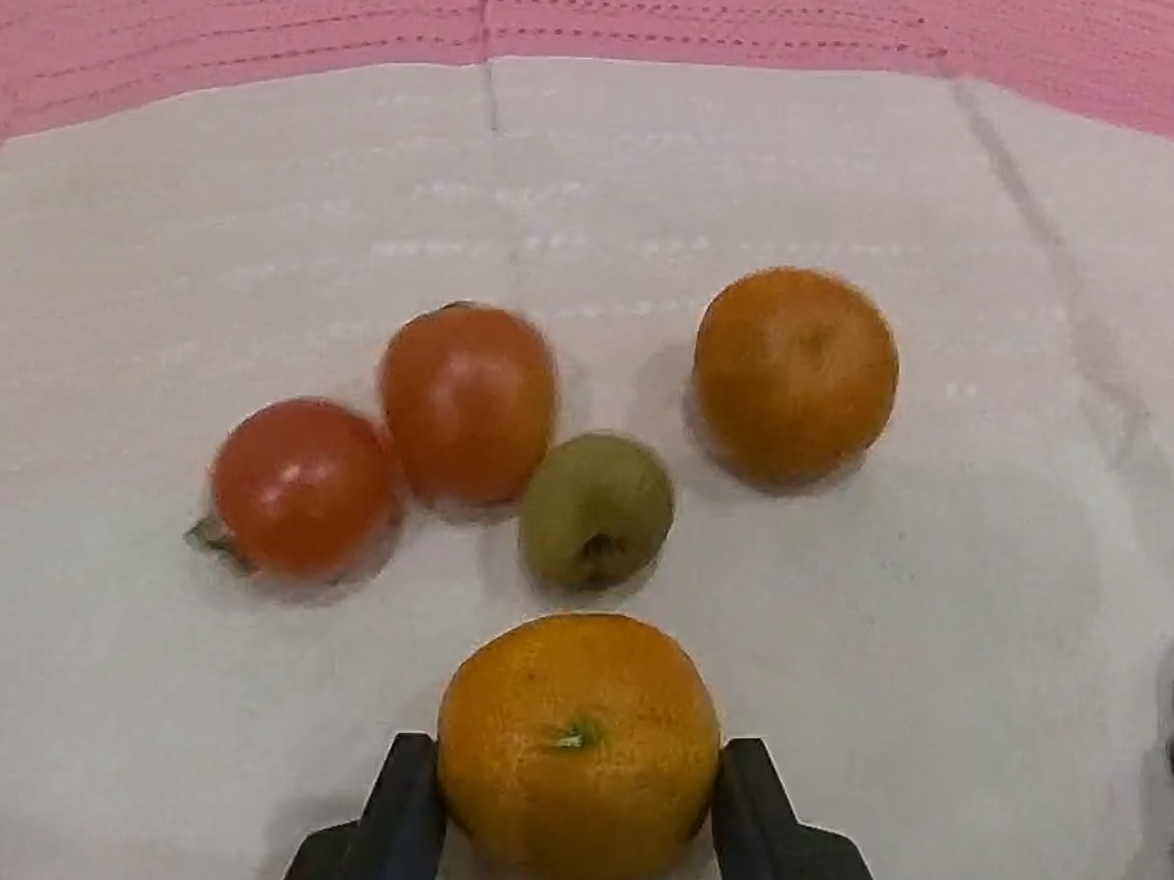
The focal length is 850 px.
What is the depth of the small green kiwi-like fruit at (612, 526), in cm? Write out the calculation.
Physical size: about 2.4 cm
Edge pixels: (526, 488), (662, 548)
Size in the image = sqrt((662 - 526)^2 + (548 - 488)^2) = 149 px
Distance = focal length * physical size / size in the image = 850 * 2.4 / 149 = 13.7 cm
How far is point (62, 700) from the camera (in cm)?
13.3
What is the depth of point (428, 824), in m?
0.107
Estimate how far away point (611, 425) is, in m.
0.162
